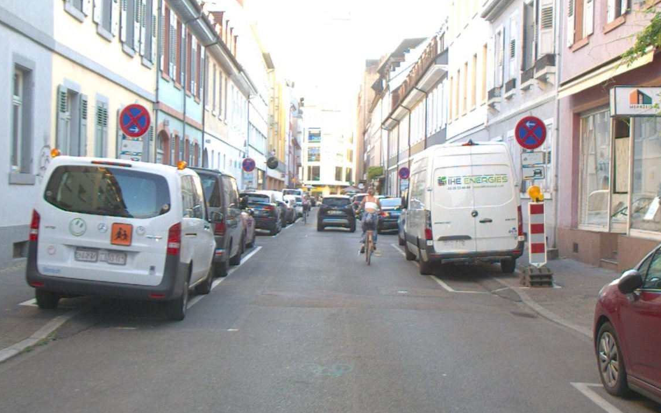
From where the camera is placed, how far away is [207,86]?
1689 inches

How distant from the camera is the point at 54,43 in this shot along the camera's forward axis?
1842 cm

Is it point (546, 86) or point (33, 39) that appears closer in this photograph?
point (33, 39)

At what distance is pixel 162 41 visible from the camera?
99.2 ft

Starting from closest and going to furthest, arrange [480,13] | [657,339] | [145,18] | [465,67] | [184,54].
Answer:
[657,339] < [145,18] < [184,54] < [480,13] < [465,67]

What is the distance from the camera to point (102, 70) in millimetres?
22276

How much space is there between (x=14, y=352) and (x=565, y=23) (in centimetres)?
1877

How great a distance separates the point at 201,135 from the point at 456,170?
23367 mm

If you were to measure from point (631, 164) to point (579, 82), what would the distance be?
9.48 feet

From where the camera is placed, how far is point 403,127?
75.2 meters

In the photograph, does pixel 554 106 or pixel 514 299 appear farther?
pixel 554 106

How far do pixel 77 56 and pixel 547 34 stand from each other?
1282 cm

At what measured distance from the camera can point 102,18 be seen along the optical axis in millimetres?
23146

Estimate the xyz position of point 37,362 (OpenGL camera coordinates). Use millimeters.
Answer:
(-2789, -1413, -8866)

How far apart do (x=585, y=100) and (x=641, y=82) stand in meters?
3.96

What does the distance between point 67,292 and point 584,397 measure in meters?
5.99

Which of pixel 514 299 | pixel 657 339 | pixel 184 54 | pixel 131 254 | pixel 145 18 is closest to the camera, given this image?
pixel 657 339

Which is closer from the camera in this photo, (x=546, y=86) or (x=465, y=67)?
(x=546, y=86)

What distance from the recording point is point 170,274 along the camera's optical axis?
431 inches

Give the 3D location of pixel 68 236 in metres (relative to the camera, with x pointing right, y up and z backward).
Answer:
(-3.06, -0.33, -10.87)

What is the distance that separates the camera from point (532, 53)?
29.3m

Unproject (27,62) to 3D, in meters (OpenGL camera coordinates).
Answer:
(-5.50, 2.49, -16.80)

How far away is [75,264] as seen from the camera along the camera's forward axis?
35.8 feet
